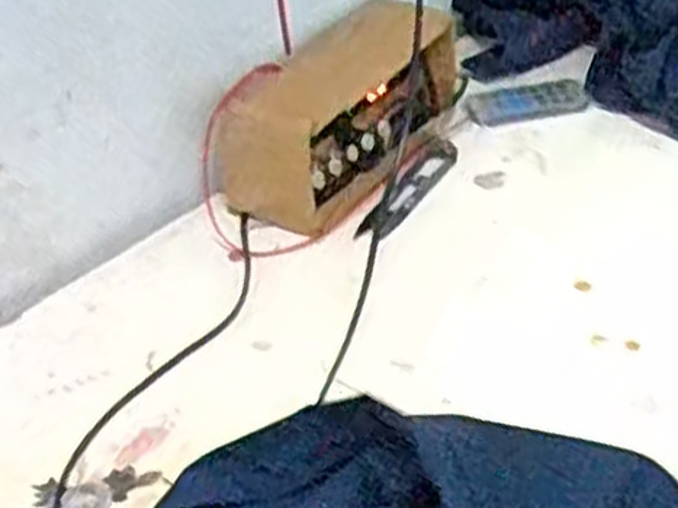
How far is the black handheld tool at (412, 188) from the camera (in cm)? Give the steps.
Edges: (444, 139), (354, 239)
Actual size across the line of sight ~ 9.0 cm
Size in pixels = sqrt((444 - 354)**2 + (239 - 139)**2) = 135 px
Focal length ~ 1030 px
Depth = focal length * actual size / size in pixels = 1030 * 9.0 / 135 = 68.7 cm
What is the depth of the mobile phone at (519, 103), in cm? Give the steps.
Edges: (466, 112), (586, 92)
Actual size across the line of sight ~ 9.0 cm
Size in pixels = sqrt((586 - 466)**2 + (112 - 92)**2) = 122 px
Depth = focal length * actual size / size in pixels = 1030 * 9.0 / 122 = 76.0 cm
